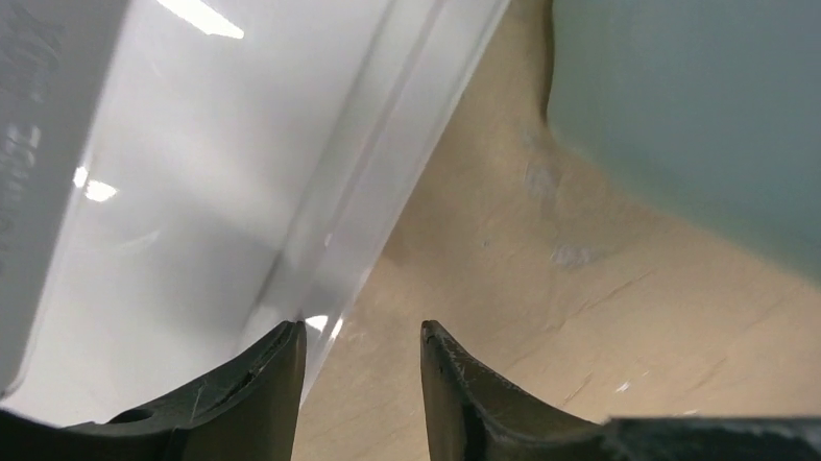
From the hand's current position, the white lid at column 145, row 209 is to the left.
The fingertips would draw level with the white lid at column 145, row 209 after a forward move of 27 mm.
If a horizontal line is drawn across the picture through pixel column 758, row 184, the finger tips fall below it.
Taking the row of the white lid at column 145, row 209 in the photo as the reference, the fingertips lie below it.
